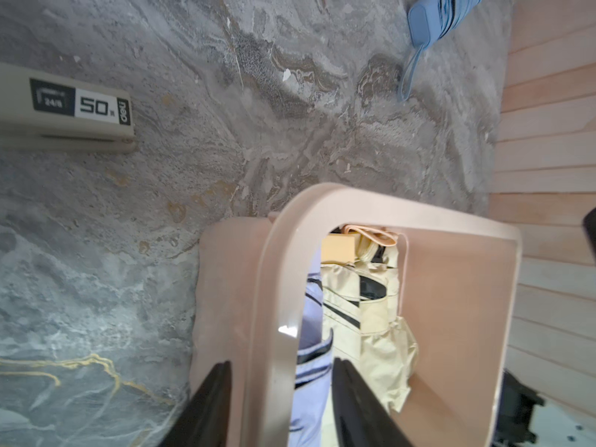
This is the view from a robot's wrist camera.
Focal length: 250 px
Between pixel (266, 387) and pixel (150, 352), which is at greater depth? pixel (150, 352)
Between pixel (376, 238) and pixel (318, 398), which is at greater depth? pixel (376, 238)
Say the depth of pixel (117, 68). [cm] No need to be exact. Don't use digits. fifteen centimetres
depth from camera for pixel (55, 327)
[cm] No need to be exact. Don't use digits. fourteen centimetres
Depth to pixel (106, 236), please. [cm] No need to be exact. Don't use digits. sixteen centimetres
How far is pixel (106, 236) away from pixel (150, 352)? [cm] No need to be exact. Don't use digits. nine centimetres
What is the distance between pixel (266, 387) and pixel (55, 327), measured point to point? [cm] No need to be exact. Don't use digits. sixteen centimetres
